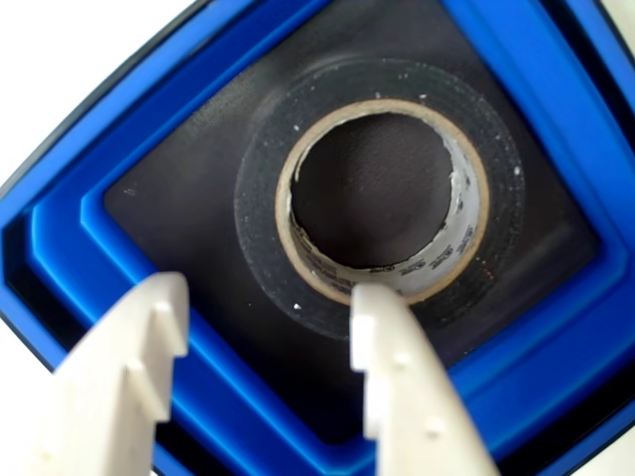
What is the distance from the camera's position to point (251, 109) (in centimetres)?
12.3

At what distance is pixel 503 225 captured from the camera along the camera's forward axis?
11.1 cm

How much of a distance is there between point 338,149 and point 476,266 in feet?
0.287

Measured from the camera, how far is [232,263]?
0.452 feet

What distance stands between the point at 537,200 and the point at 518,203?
3.9cm

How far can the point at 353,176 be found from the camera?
131 mm

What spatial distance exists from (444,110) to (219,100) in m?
0.105

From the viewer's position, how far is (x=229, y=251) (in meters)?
0.136

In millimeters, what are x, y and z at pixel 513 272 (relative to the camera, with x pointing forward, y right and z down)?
(138, 115, 20)

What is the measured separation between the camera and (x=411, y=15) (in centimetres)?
11.6

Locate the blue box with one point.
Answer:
[536, 99]

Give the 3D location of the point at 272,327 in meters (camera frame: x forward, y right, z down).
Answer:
(0.145, -0.023, 0.053)

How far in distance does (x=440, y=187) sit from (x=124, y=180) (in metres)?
0.169

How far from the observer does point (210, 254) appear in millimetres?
137

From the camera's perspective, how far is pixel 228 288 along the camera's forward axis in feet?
0.460

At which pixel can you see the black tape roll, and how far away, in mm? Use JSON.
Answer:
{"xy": [259, 198], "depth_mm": 111}
